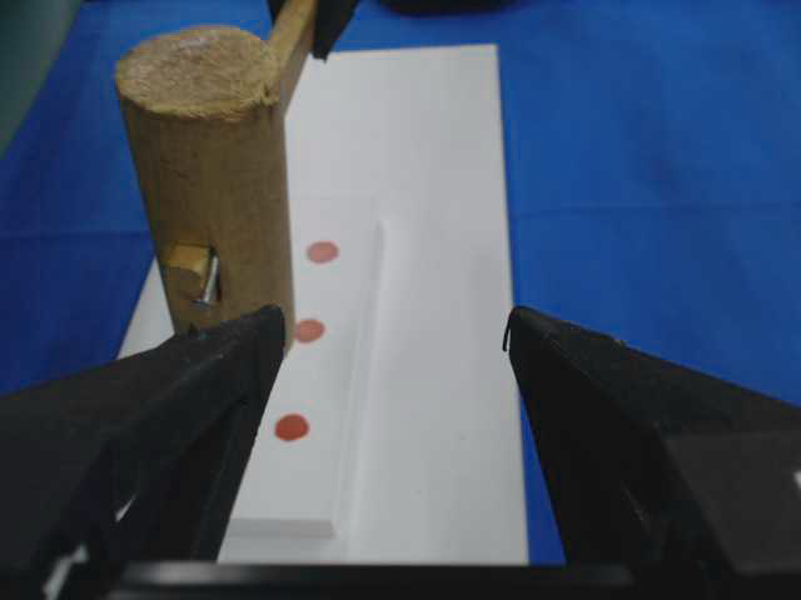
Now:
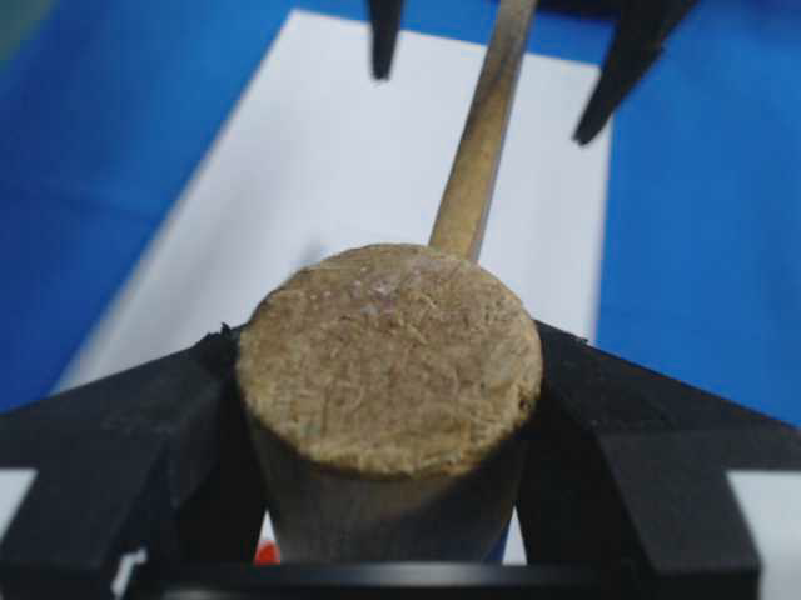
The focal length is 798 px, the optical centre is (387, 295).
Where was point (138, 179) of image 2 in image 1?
[133, 210]
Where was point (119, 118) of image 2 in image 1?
[108, 171]
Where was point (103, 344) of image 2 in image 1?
[134, 329]
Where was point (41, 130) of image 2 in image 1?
[50, 195]
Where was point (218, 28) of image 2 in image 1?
hidden
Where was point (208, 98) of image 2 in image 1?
hidden
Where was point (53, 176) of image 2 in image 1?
[67, 225]
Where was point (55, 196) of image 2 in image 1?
[73, 238]
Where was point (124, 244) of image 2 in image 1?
[134, 258]
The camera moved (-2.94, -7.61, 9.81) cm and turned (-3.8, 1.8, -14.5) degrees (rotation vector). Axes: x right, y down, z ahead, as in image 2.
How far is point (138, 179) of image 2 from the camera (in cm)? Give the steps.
In image 1: (133, 210)
Lens distortion: small
With the camera's turn undone = (133, 210) rotated by (3.8, -1.8, 14.5) degrees = (139, 90)
Disparity in y = 90 - 179 = -89 px
Pixels from centre = 90 - 295 = -205 px
Depth = (focal length * move down - pixels from centre * move ahead) / disparity = (798 * (-7.61) - (-205) * 9.81) / (-89) = (-6072.78 - (-2011.05)) / (-89) = -4061.73 / (-89) = 45.6 cm
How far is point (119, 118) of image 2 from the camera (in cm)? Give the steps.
In image 1: (108, 171)
Lens distortion: small
With the camera's turn undone = (108, 171) rotated by (3.8, -1.8, 14.5) degrees = (123, 44)
Disparity in y = 44 - 118 = -74 px
Pixels from centre = 44 - 295 = -251 px
Depth = (focal length * move down - pixels from centre * move ahead) / disparity = (798 * (-7.61) - (-251) * 9.81) / (-74) = (-6072.78 - (-2462.31)) / (-74) = -3610.47 / (-74) = 48.8 cm
